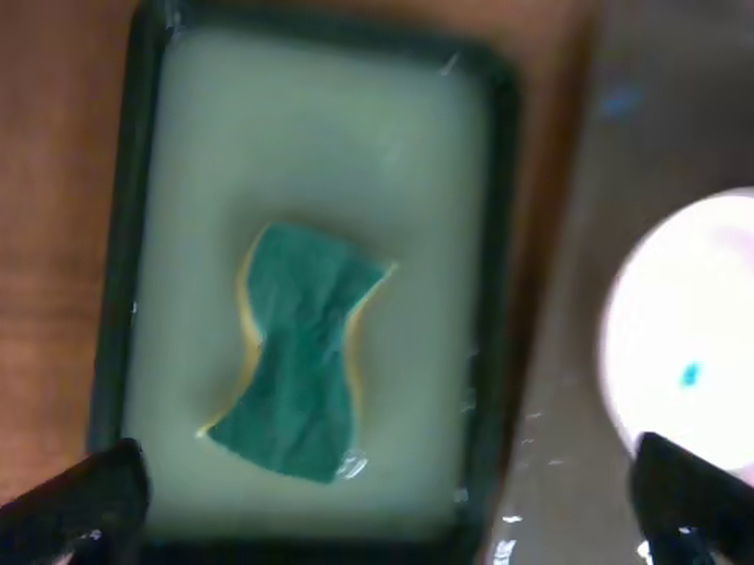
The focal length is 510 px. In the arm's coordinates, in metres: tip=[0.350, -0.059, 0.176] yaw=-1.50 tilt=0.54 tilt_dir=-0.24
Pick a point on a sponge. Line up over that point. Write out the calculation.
Sponge: at (300, 349)
Spot straight below the gripper: (330, 368)
Gap right in the picture ≈ -0.014 m
Gap up in the picture ≈ 0.009 m
Picture right, in the arm's axes = (cos(yaw), sin(yaw)) = (cos(-1.50), sin(-1.50)) = (0.071, -0.997)
Picture up, in the arm's axes = (-sin(yaw), cos(yaw)) = (0.997, 0.071)
Move = gap right * picture right + gap up * picture up = -0.014 * (0.071, -0.997) + 0.009 * (0.997, 0.071) = (0.008, 0.015) m
Goal = tip + move = (0.350, -0.059) + (0.008, 0.015) = (0.358, -0.044) m
Distance to move = sqrt(0.008^2 + 0.015^2) = 0.017 m
Lined up already (within 0.02 m)? 0.017 < 0.02, so yes
